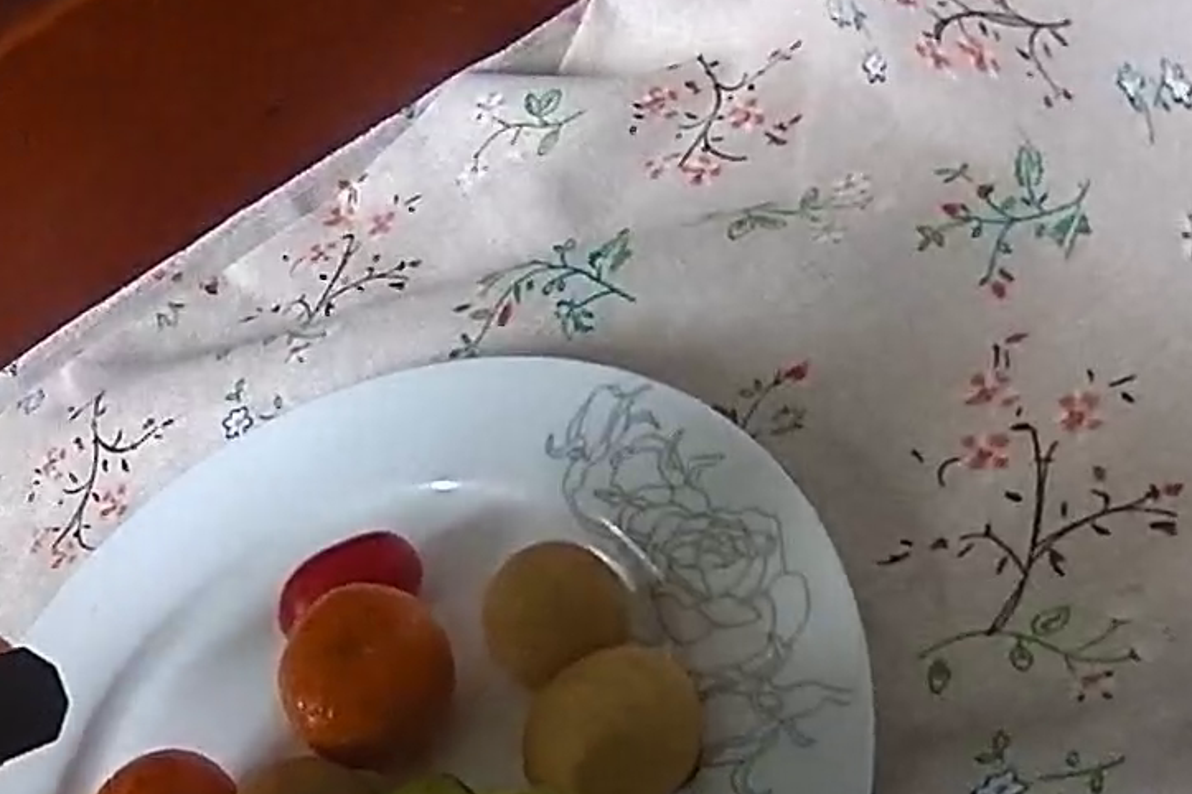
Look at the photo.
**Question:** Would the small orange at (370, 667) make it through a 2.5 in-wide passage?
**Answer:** yes

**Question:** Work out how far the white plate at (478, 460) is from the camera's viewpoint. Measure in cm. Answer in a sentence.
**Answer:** From the viewpoint of this photo, the white plate at (478, 460) is 26.5 cm away.

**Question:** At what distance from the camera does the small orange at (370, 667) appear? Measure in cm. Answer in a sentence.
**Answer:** The distance from the camera to the small orange at (370, 667) is 21.5 cm.

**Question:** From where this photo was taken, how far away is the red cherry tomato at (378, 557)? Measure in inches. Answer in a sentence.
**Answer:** The depth of the red cherry tomato at (378, 557) is 9.6 in.

